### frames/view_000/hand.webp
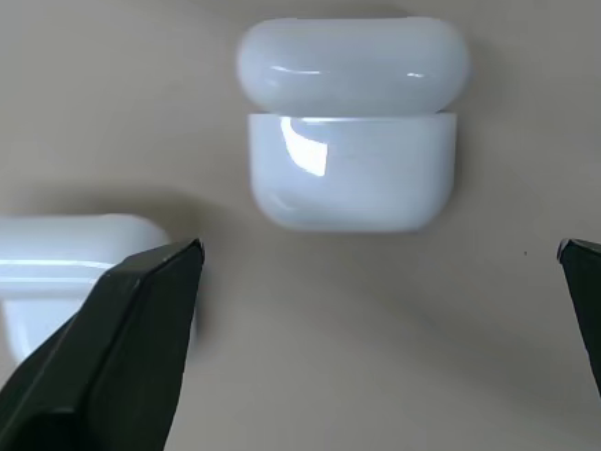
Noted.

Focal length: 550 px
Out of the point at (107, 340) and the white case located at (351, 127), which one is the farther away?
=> That would be the white case located at (351, 127).
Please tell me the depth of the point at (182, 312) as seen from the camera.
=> Roughly 3.5 inches.
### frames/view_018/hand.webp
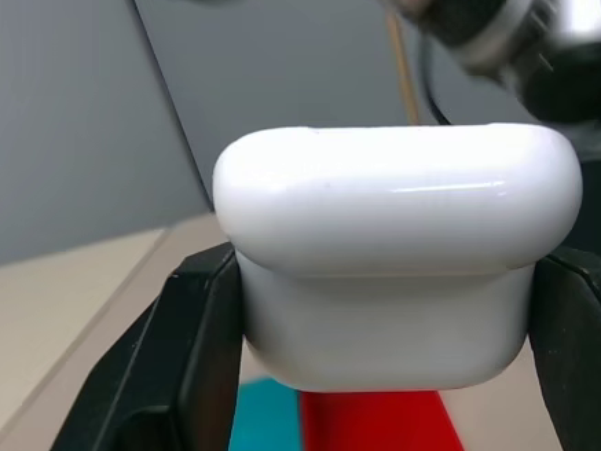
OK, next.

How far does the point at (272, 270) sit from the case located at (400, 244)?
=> I'd say 0.7 inches.
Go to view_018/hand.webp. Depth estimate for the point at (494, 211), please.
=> It's about 2.8 inches away.
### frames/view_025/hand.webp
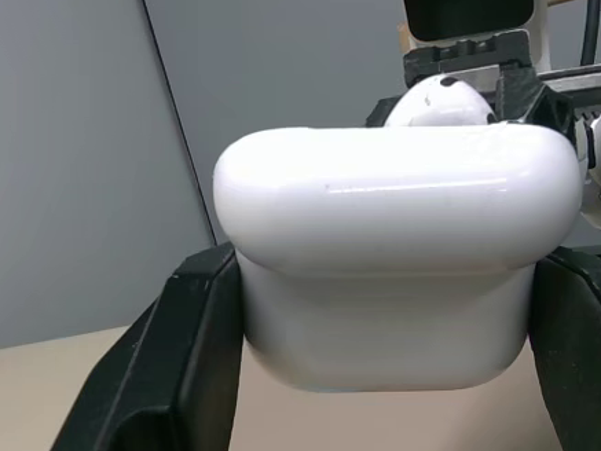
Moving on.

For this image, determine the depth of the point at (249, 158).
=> It's about 2.9 inches away.
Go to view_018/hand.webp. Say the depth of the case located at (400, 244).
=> 2.9 inches or so.
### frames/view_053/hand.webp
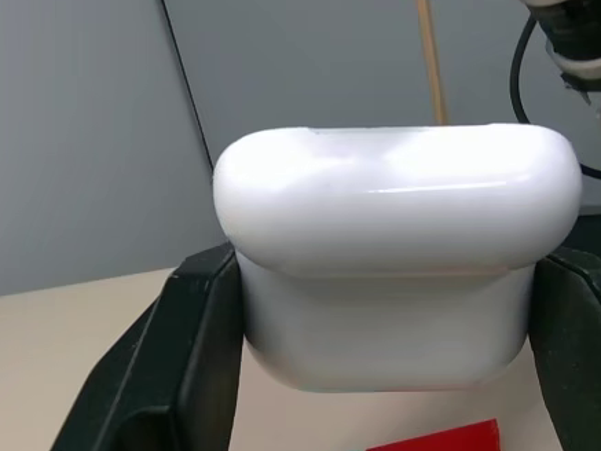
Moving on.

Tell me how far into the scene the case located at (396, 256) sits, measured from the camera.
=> It's 2.9 inches away.
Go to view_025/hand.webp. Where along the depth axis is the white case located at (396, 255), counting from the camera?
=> 2.9 inches, roughly.
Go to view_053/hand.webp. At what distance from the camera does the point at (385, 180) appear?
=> Maybe 2.8 inches.
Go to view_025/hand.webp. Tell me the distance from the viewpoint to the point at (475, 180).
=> Estimated at 2.7 inches.
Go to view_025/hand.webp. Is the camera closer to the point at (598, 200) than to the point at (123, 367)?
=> Nope.
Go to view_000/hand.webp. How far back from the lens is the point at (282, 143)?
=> It's 4.8 inches away.
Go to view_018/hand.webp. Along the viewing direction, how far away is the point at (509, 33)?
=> 10.3 inches.
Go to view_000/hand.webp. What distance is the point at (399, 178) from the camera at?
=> Around 4.8 inches.
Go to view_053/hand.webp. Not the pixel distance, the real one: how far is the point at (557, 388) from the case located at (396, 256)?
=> Around 1.3 inches.
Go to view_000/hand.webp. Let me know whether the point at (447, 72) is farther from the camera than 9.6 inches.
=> Nope.
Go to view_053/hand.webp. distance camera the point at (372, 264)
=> It's 3.0 inches away.
